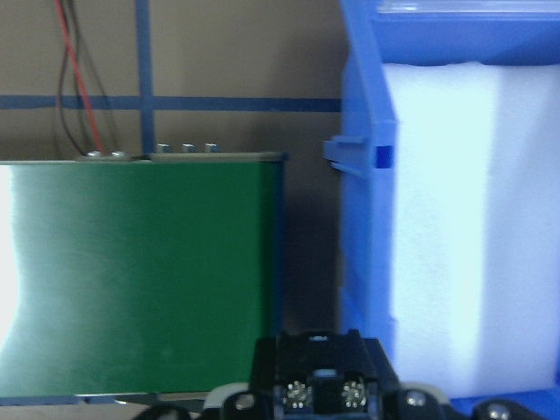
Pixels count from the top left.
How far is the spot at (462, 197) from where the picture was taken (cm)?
Roughly 31 cm from the viewpoint.

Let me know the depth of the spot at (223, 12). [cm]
Roughly 31 cm from the viewpoint.

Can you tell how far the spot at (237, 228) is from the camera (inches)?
10 in from the camera.

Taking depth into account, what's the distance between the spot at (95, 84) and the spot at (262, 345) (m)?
0.25 m

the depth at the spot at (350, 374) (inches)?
Around 5 in.

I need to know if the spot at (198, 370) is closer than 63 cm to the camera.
yes

